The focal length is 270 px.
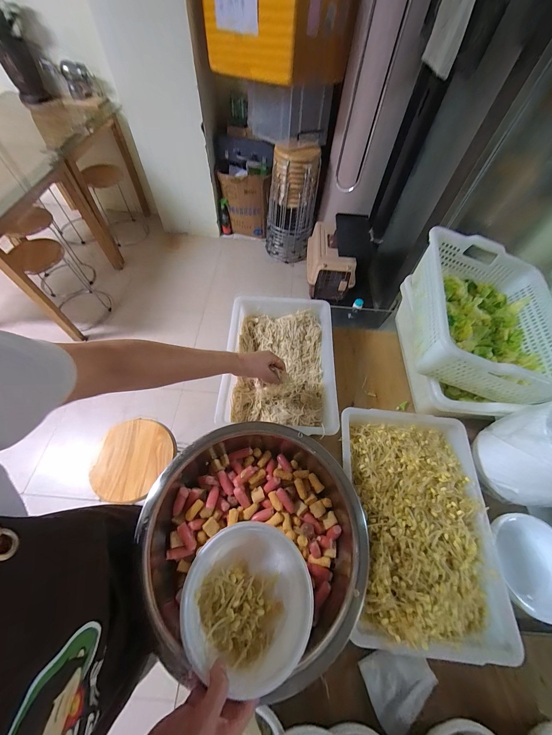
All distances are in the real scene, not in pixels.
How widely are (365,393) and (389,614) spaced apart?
0.461 metres

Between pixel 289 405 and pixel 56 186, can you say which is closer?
pixel 289 405

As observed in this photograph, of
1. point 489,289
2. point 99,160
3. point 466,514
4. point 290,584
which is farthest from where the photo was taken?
point 99,160

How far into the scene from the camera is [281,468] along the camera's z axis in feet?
1.905

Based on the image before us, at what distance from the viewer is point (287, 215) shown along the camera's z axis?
2183mm

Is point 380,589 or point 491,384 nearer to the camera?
point 380,589

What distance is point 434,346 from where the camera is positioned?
20.81 inches

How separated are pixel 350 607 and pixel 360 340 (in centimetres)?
64.8

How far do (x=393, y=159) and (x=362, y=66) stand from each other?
531mm

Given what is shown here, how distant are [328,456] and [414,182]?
162.3 centimetres

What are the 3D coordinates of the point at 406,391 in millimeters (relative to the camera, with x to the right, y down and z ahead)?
(356, 65, 723)

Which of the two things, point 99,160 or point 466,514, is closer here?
point 466,514

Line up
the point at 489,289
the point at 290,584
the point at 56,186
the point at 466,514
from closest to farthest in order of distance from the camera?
the point at 290,584, the point at 466,514, the point at 489,289, the point at 56,186

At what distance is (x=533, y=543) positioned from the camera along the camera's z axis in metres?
0.537

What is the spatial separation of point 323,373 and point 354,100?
1921 millimetres

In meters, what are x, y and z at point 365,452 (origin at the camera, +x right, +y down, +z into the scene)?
(0.195, 0.187, 0.581)

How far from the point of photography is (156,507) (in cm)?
47.2

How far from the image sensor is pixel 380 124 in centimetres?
161.1

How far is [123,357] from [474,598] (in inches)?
27.10

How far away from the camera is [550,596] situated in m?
0.492

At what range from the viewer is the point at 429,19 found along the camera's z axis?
1.162m

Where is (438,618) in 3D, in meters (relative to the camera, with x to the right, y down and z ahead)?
(0.261, 0.404, 0.427)

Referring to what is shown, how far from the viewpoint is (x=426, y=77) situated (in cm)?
115.0
